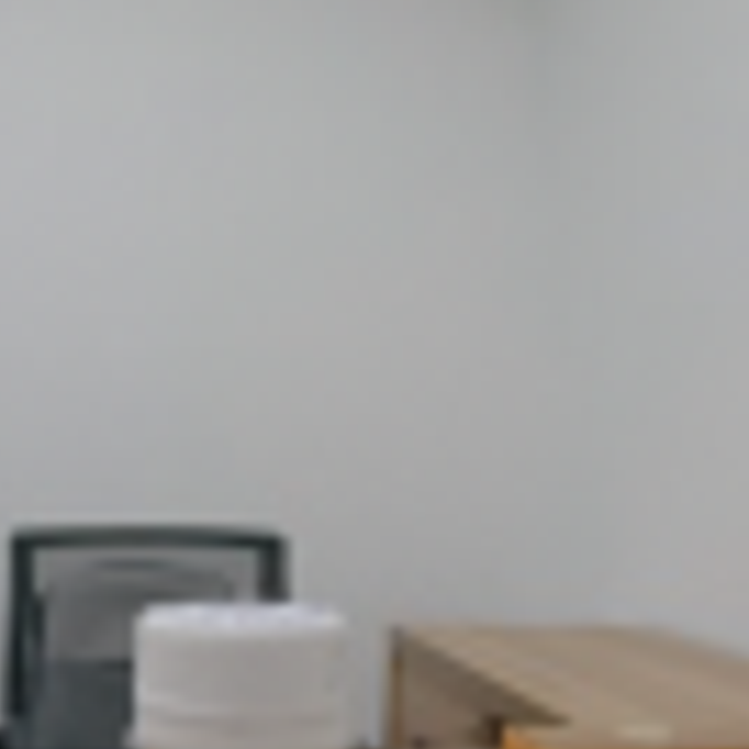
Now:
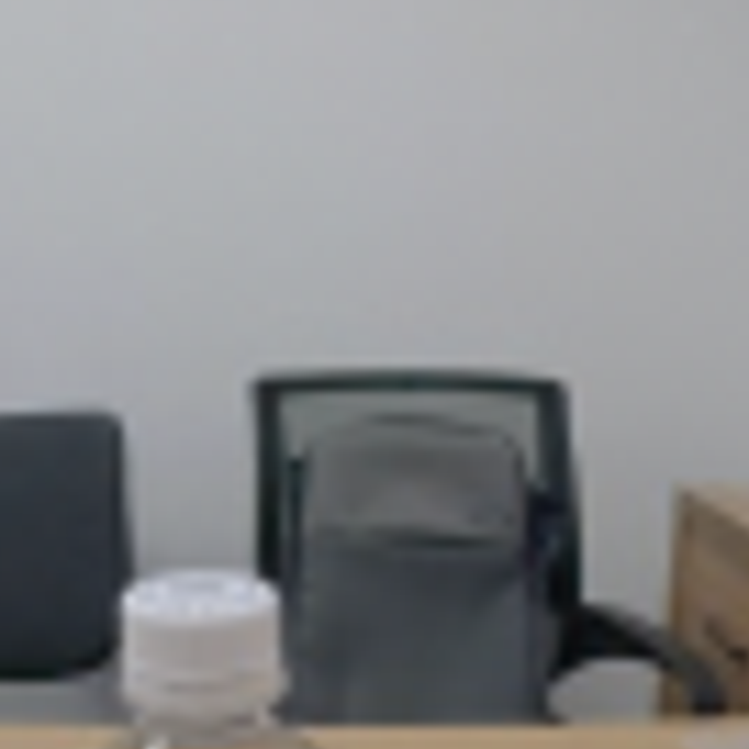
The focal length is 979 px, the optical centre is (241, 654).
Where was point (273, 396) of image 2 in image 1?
[27, 548]
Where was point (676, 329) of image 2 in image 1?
[409, 491]
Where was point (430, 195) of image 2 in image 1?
[187, 372]
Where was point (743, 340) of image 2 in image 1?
[474, 499]
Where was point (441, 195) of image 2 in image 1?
[197, 372]
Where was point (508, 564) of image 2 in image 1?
hidden
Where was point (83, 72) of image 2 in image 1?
out of view
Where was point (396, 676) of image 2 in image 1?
out of view
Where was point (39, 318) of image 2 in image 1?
out of view
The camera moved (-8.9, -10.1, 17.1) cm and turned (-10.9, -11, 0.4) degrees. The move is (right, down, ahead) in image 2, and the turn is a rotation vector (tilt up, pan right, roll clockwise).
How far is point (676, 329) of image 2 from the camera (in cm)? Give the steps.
In image 1: (409, 491)
Lens distortion: too large to triangulate
Estimated depth ~ 155.0 cm
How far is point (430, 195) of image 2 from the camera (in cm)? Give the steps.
In image 1: (187, 372)
Lens distortion: too large to triangulate
Estimated depth ~ 149.2 cm
